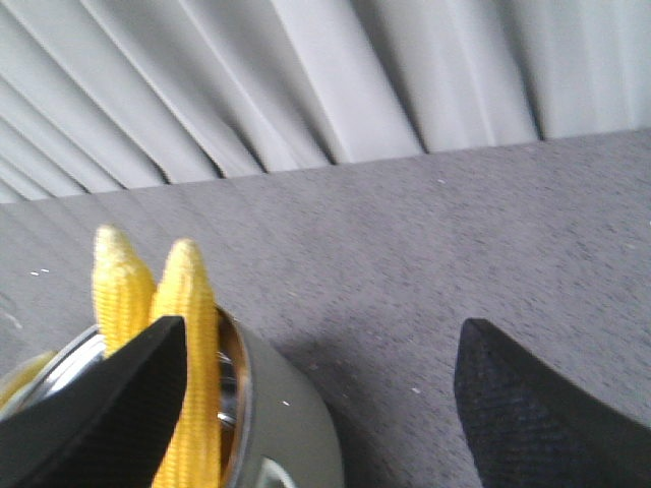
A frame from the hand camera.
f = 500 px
gripper to the corn at (190, 462): go left or go right?
Left
in the cam frame, jaws up or down toward the corn at (190, 462)
Down
Would the hand remain short of the corn at (190, 462) following a 20 centimeters forward move along its axis?
No
